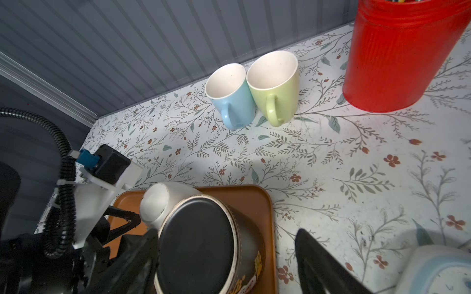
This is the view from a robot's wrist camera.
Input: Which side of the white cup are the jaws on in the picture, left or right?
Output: Right.
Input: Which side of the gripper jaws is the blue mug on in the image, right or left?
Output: Right.
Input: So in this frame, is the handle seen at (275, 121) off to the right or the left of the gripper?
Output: Right.
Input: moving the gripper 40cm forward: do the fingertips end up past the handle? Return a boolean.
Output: True
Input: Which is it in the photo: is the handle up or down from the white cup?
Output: Up.
